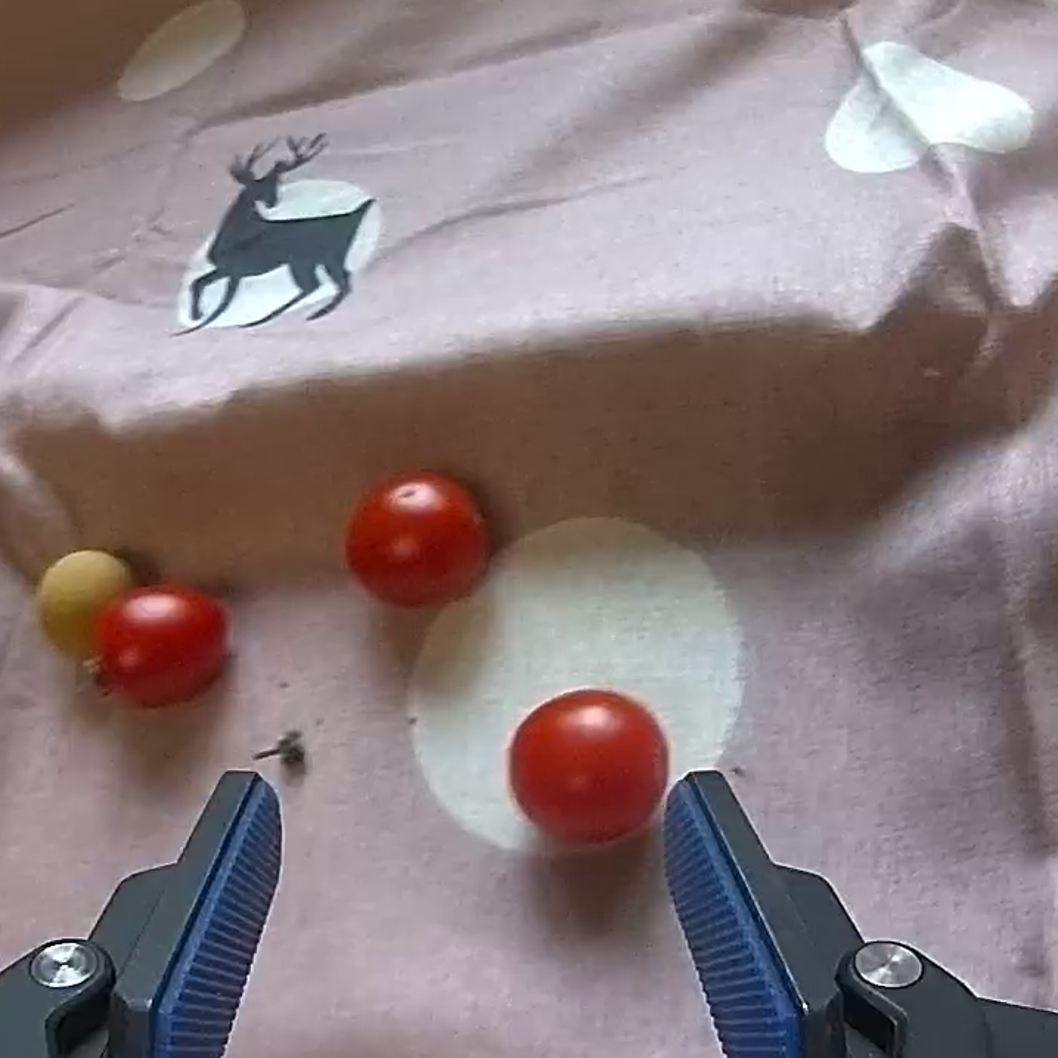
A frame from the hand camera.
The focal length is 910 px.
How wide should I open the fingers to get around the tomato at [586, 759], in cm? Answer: 2.7 centimeters
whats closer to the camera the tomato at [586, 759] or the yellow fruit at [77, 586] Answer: the tomato
